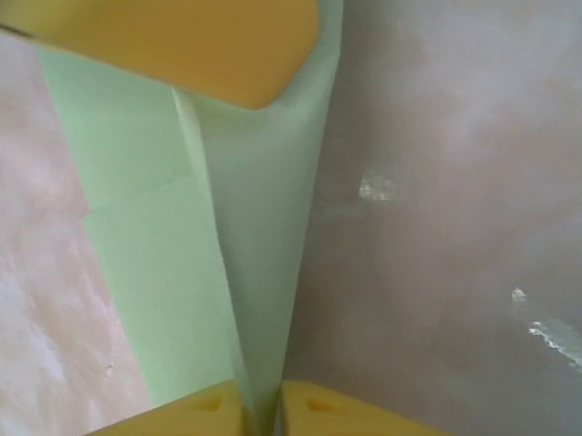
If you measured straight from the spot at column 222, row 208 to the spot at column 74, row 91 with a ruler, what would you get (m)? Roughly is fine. 0.07 metres
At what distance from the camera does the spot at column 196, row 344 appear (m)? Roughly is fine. 0.11 metres
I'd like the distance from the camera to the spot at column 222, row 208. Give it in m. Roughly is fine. 0.07 metres
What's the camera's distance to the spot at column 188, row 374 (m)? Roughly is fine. 0.11 metres
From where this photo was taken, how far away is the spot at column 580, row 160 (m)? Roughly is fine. 0.09 metres
